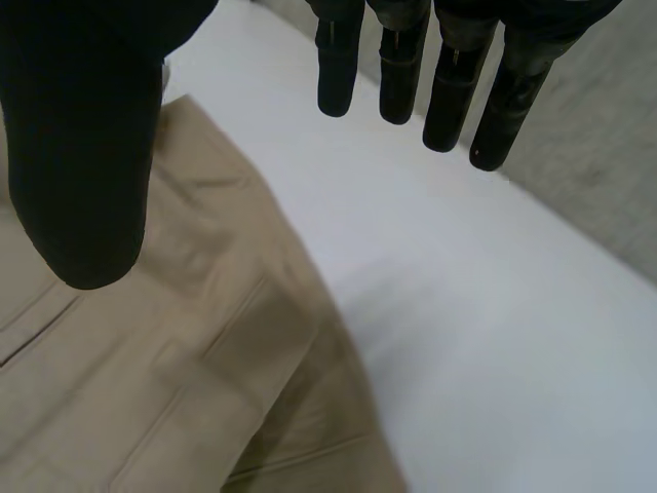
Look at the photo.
Taking depth into account, the point at (376,97) and the point at (562,199) are 34 cm apart.
Taking depth into account, the point at (646,123) and the point at (621,216) are 12 cm apart.
Taking depth into account, the point at (620,125) and the point at (603,172) are 6 cm apart.
Depth comparison of the point at (376,97) and the point at (603,172): the farther is the point at (376,97).
From the viewpoint of this photo, the point at (579,194) is 57 cm away.
